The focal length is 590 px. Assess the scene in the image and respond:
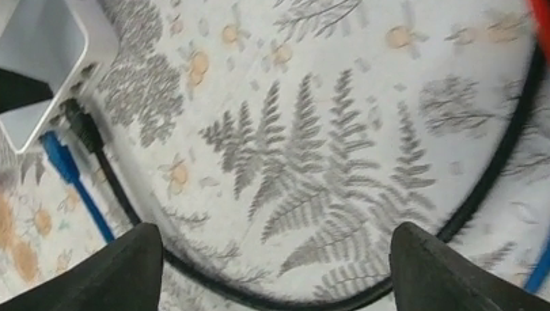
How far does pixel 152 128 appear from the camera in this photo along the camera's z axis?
1.064 feet

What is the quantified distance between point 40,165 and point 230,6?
18.9 cm

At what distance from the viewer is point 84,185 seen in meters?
0.37

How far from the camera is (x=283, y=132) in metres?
0.27

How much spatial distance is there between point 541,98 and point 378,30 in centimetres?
7.0

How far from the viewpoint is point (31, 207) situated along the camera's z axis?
40.1 cm

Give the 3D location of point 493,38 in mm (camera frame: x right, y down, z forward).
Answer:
(80, -43, 215)

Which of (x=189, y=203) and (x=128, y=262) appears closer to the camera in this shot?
(x=128, y=262)

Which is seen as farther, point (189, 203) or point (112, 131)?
point (112, 131)

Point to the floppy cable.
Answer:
(308, 306)

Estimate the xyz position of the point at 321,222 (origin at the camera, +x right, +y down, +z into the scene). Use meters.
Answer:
(0.021, 0.030, 0.265)

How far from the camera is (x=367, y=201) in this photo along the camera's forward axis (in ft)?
0.82

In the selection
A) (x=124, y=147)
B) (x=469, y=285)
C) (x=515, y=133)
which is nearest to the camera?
(x=469, y=285)

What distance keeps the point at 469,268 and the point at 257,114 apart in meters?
0.18

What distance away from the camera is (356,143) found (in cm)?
25.1

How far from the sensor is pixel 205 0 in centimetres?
29.5

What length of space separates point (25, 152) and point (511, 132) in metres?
0.29

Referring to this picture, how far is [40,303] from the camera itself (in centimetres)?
9.2
